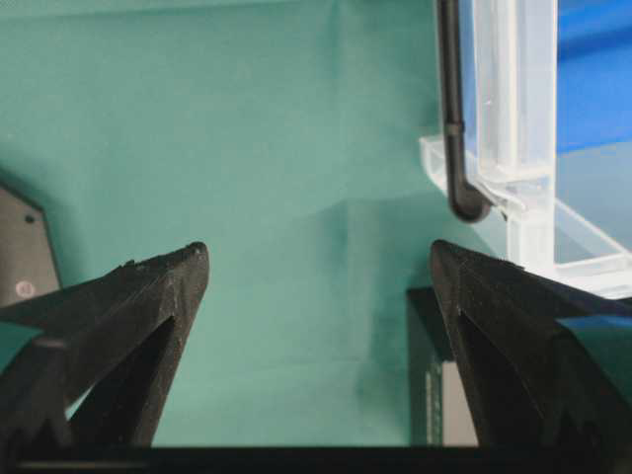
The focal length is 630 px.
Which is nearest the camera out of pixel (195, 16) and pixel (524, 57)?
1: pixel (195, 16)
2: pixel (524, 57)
2
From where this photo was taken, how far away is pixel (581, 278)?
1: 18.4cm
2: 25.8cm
2
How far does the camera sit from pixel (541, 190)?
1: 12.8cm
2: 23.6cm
2
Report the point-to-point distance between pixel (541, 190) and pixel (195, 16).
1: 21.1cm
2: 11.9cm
1
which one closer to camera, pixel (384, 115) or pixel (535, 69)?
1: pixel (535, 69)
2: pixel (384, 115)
1
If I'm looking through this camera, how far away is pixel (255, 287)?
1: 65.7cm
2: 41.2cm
2
